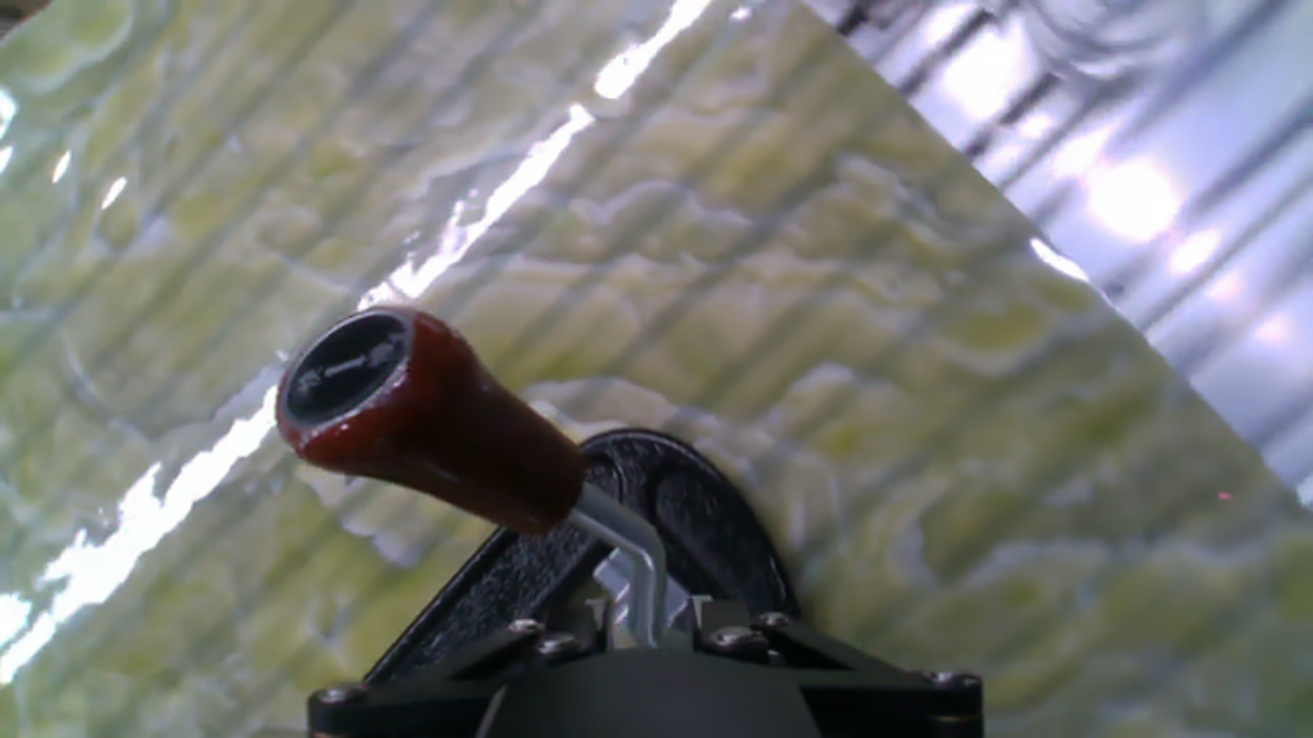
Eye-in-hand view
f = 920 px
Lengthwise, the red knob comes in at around 7.6 cm.
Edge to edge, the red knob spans 3.7 cm.
